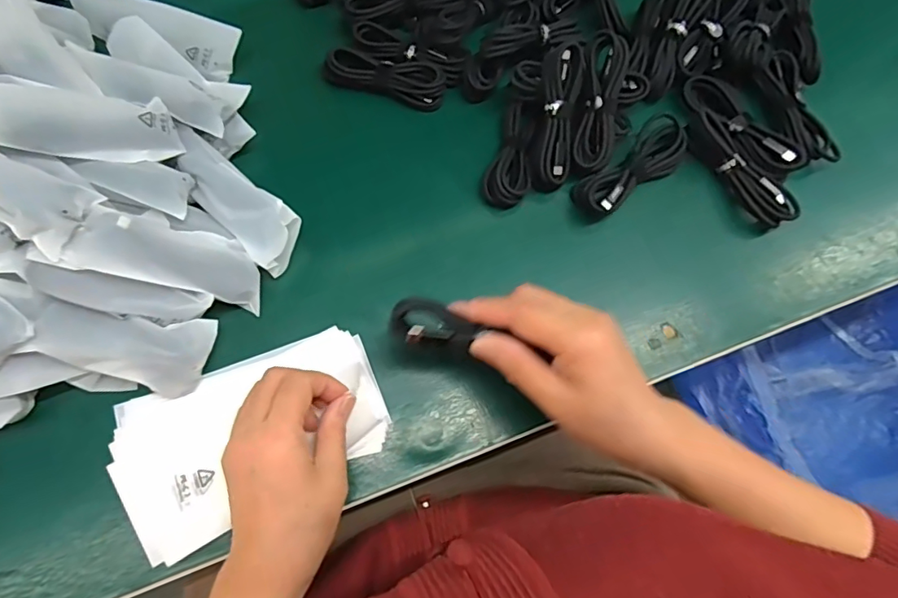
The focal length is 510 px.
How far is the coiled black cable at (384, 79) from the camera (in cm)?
45.9
